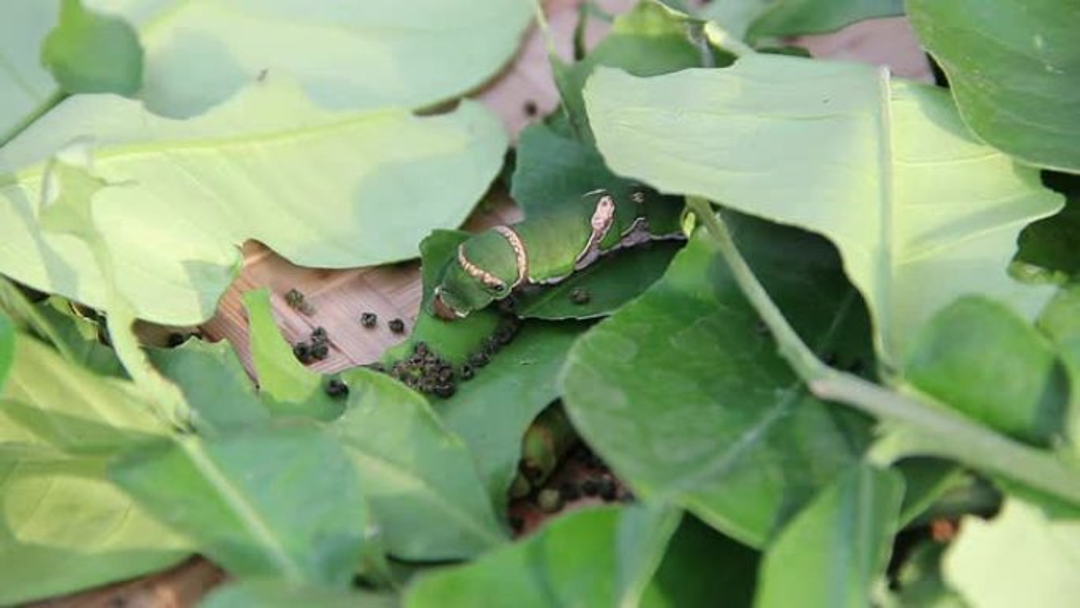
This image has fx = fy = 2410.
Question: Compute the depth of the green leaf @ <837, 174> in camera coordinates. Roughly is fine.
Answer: It's about 33 cm away.

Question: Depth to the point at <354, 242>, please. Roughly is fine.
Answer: That's 37 cm.

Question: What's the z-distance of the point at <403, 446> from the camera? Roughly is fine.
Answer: The depth is 32 cm.

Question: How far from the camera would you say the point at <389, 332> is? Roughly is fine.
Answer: It's about 37 cm away.

